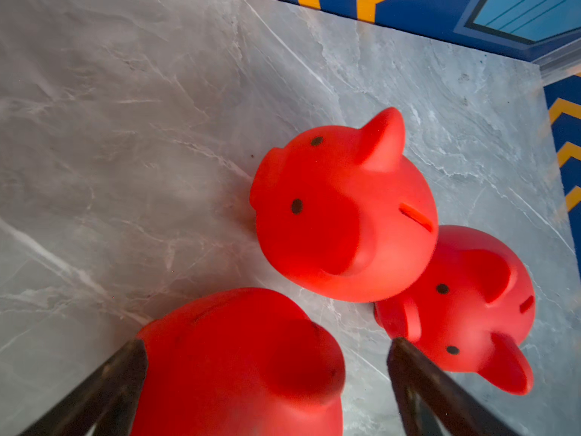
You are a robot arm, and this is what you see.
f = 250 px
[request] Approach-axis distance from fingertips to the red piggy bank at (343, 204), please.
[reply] Approx. 1.6 inches
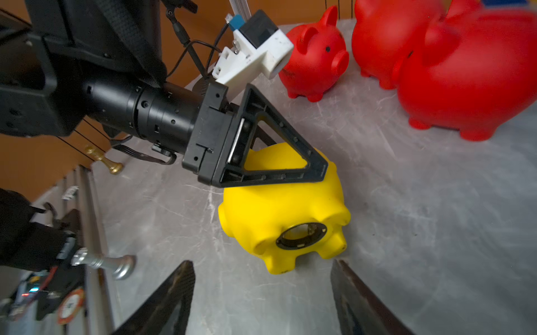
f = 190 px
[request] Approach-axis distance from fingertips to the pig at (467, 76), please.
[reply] Approx. 4.7 inches
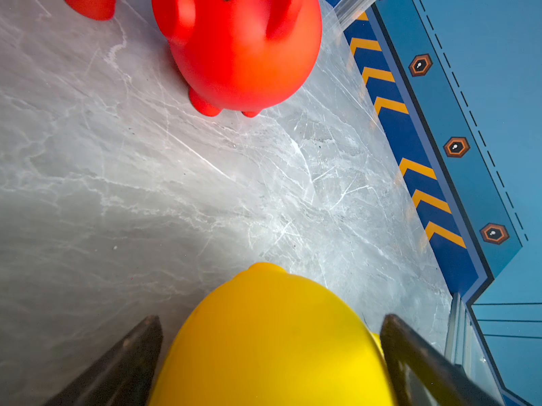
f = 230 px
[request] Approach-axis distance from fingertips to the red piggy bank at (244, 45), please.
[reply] Approx. 3.3 inches
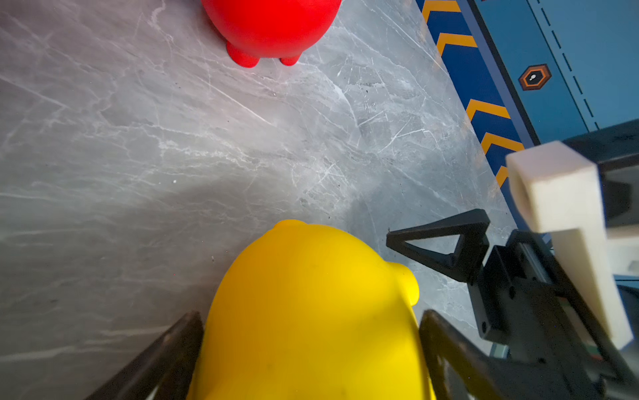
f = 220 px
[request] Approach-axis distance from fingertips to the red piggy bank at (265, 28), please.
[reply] Approx. 4.8 inches
